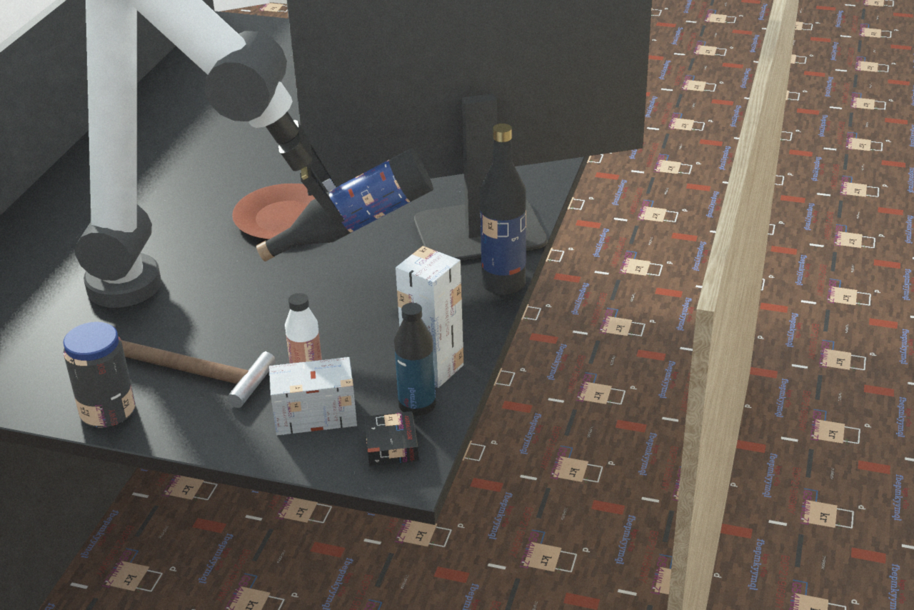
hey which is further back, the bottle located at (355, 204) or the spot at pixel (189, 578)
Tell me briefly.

The spot at pixel (189, 578), I'd say.

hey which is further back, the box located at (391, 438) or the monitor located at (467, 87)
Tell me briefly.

The monitor, I'd say.

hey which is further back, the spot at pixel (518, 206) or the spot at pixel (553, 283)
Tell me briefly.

The spot at pixel (553, 283), I'd say.

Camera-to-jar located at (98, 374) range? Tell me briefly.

Looks like 1.97m.

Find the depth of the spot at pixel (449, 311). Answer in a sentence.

The camera is 2.04m from the spot at pixel (449, 311).

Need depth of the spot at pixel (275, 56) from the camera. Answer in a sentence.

It's about 2.01m away.

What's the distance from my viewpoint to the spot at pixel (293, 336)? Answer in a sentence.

The spot at pixel (293, 336) sits about 2.04m away.

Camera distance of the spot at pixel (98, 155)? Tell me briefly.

2.14m or so.

